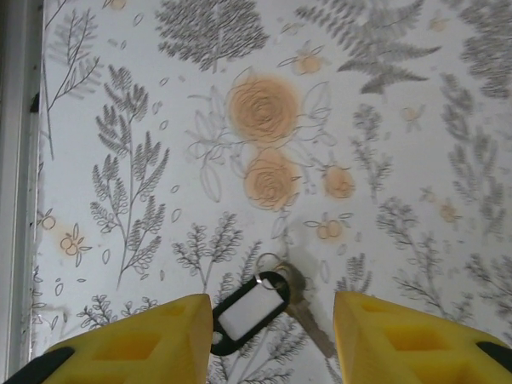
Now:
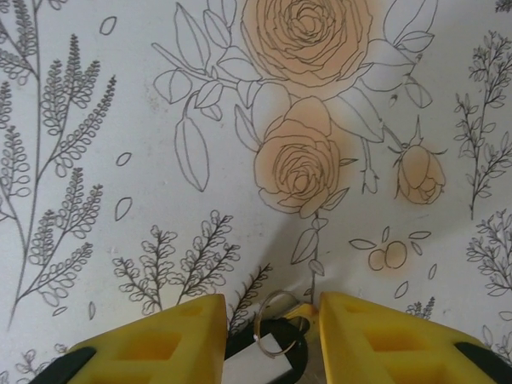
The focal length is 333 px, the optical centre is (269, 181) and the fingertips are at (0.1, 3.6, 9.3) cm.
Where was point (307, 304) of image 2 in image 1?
[285, 262]
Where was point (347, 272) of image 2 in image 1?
[306, 241]
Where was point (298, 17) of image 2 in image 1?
[257, 110]
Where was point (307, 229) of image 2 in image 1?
[278, 217]
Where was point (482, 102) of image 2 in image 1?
[365, 139]
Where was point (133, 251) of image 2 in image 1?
[183, 238]
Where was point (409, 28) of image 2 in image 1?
[316, 107]
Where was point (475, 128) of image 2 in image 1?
[364, 153]
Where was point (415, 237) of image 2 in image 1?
[343, 217]
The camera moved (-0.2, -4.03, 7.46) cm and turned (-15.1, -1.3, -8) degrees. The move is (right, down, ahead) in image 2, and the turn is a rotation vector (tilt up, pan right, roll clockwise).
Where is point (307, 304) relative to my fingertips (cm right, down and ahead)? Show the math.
Same point in image 1: (285, 262)
Lens distortion: small
Corrected for the turn = (285, 262) rotated by (15.1, 1.3, 8) degrees = (287, 175)
Parallax in y = 175 - 304 = -129 px
Pixels from centre = 175 - 181 = -6 px
Depth = (focal length × move down - pixels from centre × move ahead) / parallax = (333 × (-4.03) - (-6) × 7.46) / (-129) = (-1341.99 - (-44.76)) / (-129) = -1297.23 / (-129) = 10.1 cm
Right of the camera = (x - centre x) × depth / focal length = (307 - 269) × 10.1 / 333 = 1.2 cm
Down from the camera = (y - centre y) × depth / focal length = (304 - 181) × 10.1 / 333 = 3.7 cm
Offset = (right, down, depth) - fingertips = (1.2, 3.7, 10.1) - (0.1, 3.6, 9.3) = (1.1, 0.1, 0.8) cm
Is that point where the fingertips would close? maybe
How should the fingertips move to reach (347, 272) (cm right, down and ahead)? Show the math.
Same point in image 1: (306, 241)
Lens distortion: small
Corrected for the turn = (306, 241) rotated by (15.1, 1.3, 8) degrees = (311, 158)
Parallax in y = 158 - 272 = -114 px
Pixels from centre = 158 - 181 = -23 px
Depth = (focal length × move down - pixels from centre × move ahead) / parallax = (333 × (-4.03) - (-23) × 7.46) / (-114) = (-1341.99 - (-171.58)) / (-114) = -1170.41 / (-114) = 10.3 cm
Right of the camera = (x - centre x) × depth / focal length = (347 - 269) × 10.3 / 333 = 2.4 cm
Down from the camera = (y - centre y) × depth / focal length = (272 - 181) × 10.3 / 333 = 2.8 cm
Offset = (right, down, depth) - fingertips = (2.4, 2.8, 10.3) - (0.1, 3.6, 9.3) = (2.3, -0.8, 1.0) cm
Is that point where the fingertips would close? maybe
